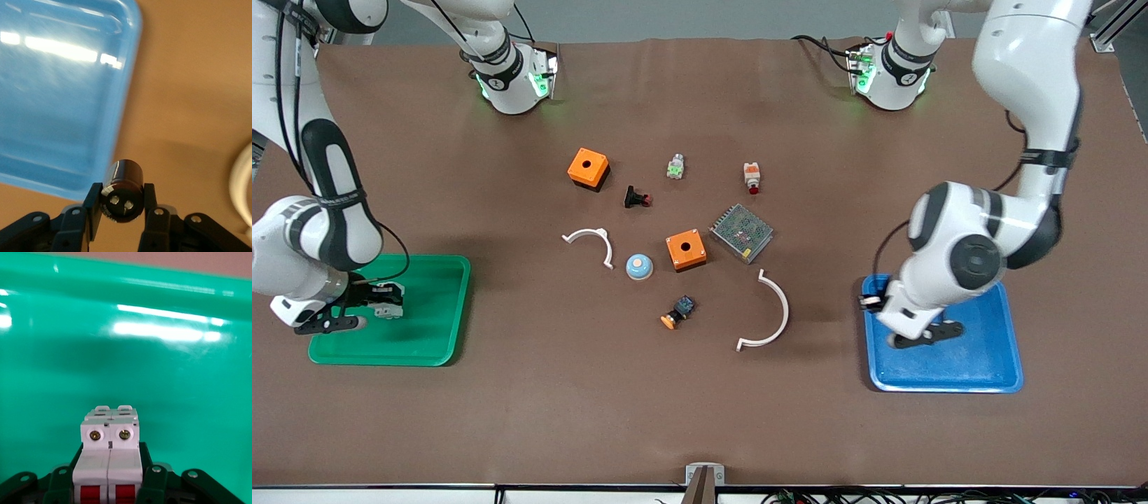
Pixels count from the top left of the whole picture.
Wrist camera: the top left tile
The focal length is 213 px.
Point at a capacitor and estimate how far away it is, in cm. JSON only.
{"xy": [123, 178], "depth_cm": 14.2}
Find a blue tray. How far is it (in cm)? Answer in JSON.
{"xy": [41, 98], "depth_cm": 28.5}
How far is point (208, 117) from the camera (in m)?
0.282
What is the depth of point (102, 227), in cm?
32.9
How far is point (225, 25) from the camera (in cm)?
25.5
